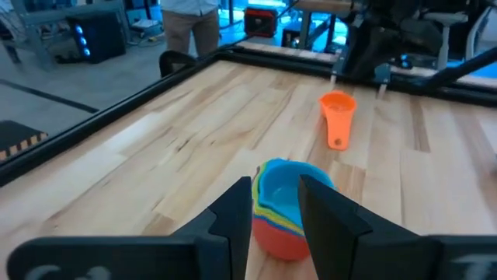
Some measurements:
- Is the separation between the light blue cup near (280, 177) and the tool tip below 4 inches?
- Nope.
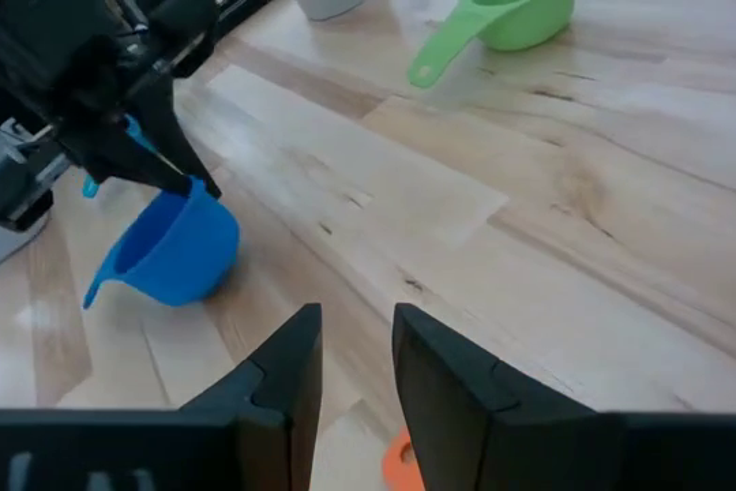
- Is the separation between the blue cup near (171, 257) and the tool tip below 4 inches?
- Nope.
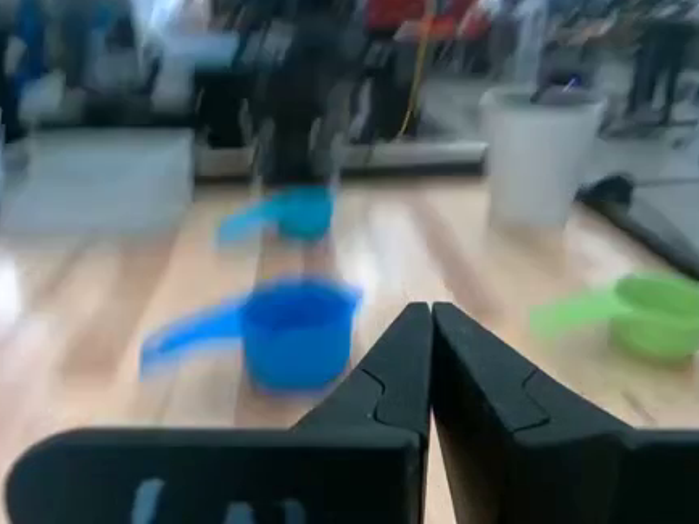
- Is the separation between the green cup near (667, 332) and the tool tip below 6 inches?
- Nope.
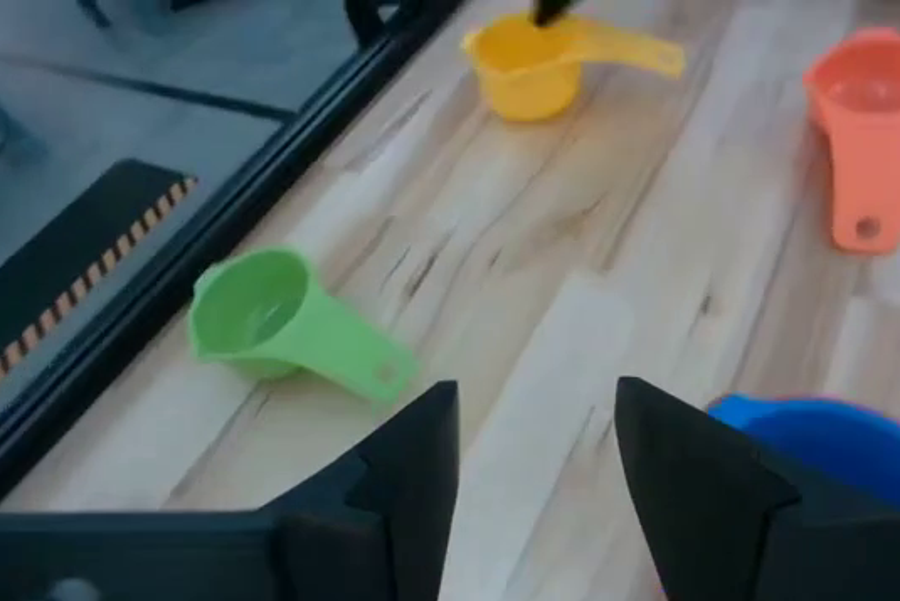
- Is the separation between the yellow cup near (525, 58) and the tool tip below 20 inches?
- Yep.
